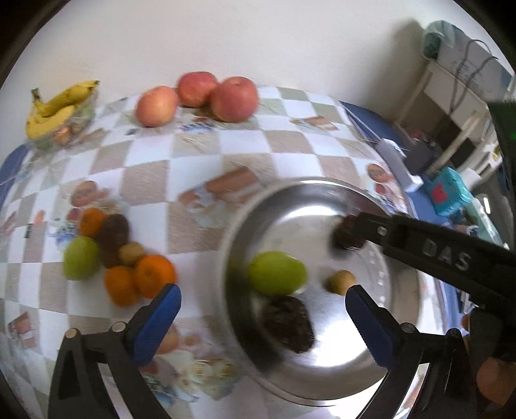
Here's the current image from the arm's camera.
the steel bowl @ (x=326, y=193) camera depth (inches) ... 8.6
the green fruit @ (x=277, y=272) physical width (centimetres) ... 4.9
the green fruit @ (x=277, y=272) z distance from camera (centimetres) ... 15.3
